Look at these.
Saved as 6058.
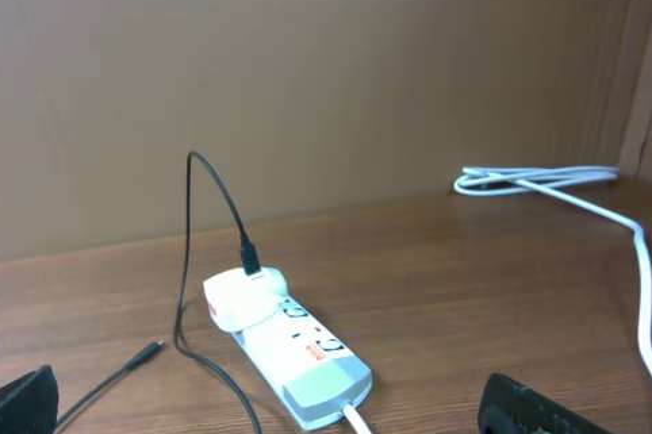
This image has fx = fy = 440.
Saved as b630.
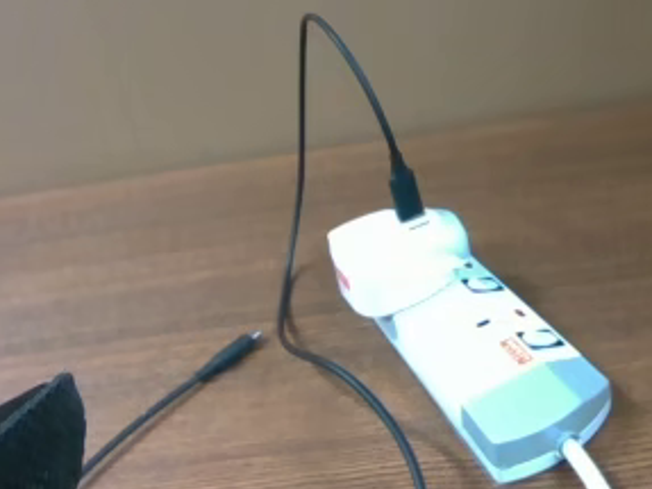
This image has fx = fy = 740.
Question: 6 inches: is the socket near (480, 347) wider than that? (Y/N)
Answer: N

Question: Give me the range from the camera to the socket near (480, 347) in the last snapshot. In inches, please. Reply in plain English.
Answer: About 13.5 inches.

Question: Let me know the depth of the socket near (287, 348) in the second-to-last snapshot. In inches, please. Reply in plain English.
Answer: That's 13.7 inches.

